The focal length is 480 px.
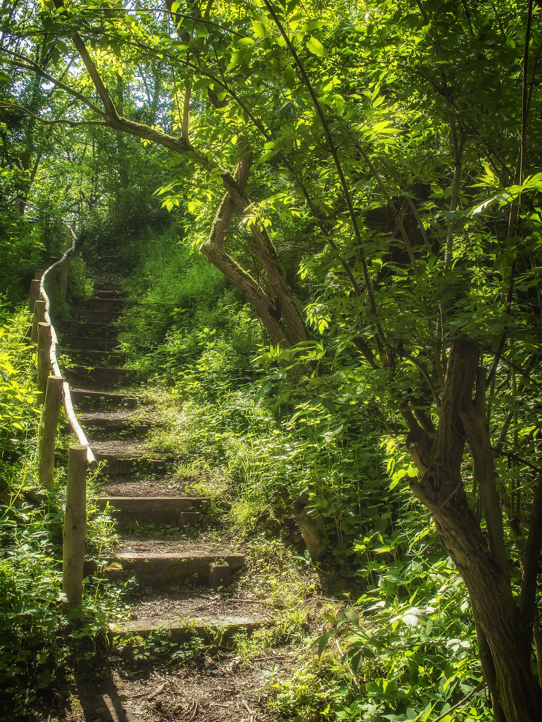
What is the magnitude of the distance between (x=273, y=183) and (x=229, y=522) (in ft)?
17.5

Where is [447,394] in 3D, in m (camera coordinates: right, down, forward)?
(0.66, 0.13, 1.79)

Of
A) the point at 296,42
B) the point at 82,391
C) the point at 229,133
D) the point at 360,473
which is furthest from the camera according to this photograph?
the point at 82,391

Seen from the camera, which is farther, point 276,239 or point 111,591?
point 276,239

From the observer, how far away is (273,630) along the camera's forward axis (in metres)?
3.38

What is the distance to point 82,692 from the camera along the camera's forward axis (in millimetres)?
2746

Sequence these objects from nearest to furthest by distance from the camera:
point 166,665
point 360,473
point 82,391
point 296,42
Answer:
point 296,42 < point 166,665 < point 360,473 < point 82,391

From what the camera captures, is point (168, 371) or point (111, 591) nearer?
point (111, 591)

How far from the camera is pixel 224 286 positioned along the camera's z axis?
9.72 m

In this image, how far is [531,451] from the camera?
6.22ft

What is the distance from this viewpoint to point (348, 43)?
487cm

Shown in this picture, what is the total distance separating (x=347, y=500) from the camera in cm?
421

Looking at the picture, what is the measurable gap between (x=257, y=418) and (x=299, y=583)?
7.03ft

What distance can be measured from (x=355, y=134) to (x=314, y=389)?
3.15 ft

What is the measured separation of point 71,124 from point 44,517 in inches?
170

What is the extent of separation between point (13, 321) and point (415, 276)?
6111mm

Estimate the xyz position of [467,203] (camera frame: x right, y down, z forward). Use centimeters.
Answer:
(93, -75, 226)

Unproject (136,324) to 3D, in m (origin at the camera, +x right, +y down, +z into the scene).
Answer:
(-2.59, -0.70, 9.18)

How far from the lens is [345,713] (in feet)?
7.56

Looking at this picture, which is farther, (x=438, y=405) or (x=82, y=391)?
(x=82, y=391)

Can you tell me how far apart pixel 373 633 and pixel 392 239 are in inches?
74.3

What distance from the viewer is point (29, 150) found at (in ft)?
42.9

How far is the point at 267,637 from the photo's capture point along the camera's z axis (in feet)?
10.9
